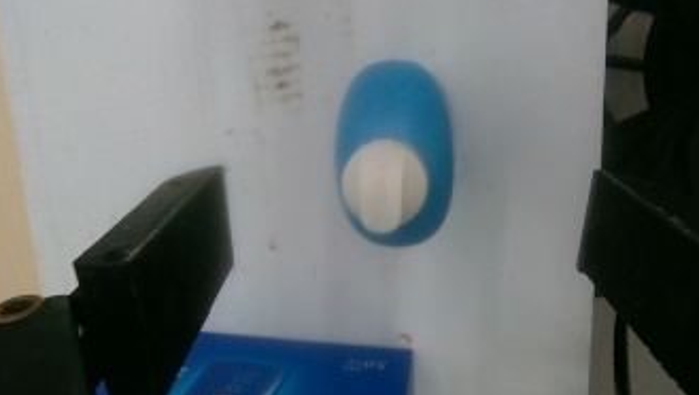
[INFO] the surface at [117, 217] depth estimate: 42.4 cm
[INFO] deeper object, the surface at [190, 75] vs the surface at [400, 100]: the surface at [190, 75]
[INFO] the surface at [3, 168] vs the surface at [642, 28] nearer: the surface at [3, 168]
[INFO] camera depth of the surface at [517, 160]: 34.3 cm
